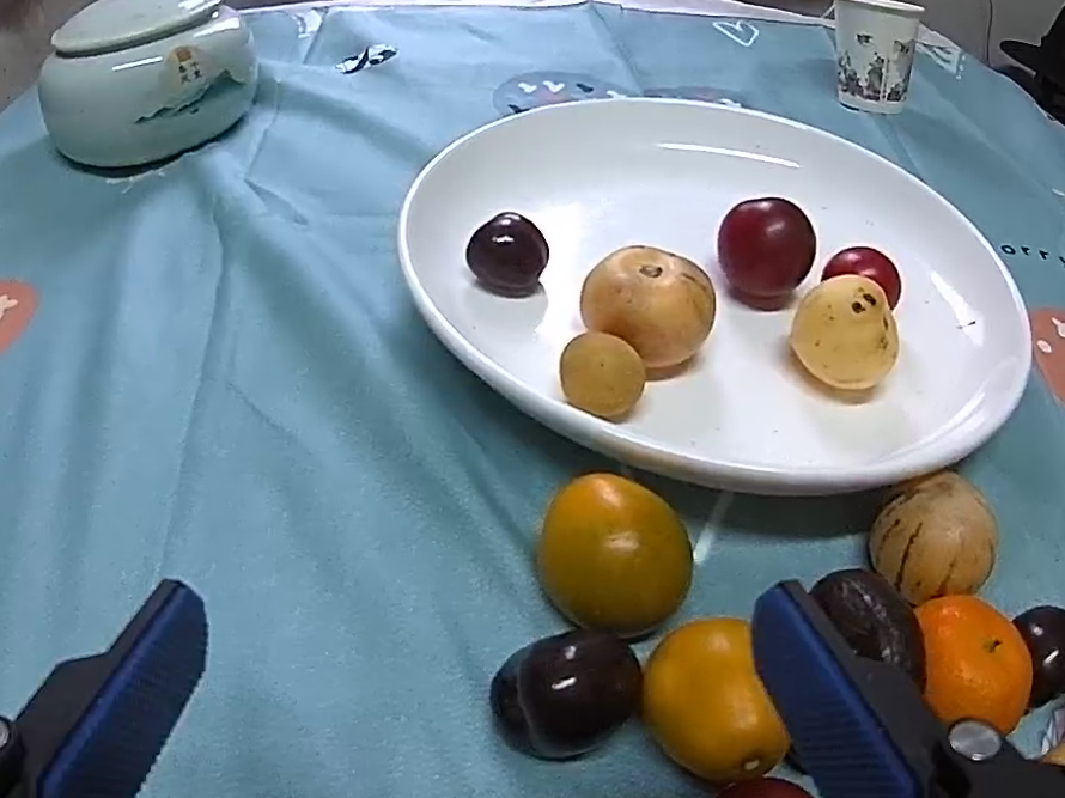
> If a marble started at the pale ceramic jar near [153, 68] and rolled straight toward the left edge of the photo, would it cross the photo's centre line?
No
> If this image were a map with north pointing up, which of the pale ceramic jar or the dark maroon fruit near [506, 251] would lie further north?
The pale ceramic jar
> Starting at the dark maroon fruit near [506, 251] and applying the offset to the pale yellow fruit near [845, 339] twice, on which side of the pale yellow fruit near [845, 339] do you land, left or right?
Right
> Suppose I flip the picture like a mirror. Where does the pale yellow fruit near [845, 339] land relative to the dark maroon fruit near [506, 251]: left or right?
Left
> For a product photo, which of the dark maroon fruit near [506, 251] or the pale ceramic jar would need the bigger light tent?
The pale ceramic jar
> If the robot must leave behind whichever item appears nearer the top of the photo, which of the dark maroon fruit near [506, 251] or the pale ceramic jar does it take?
The dark maroon fruit
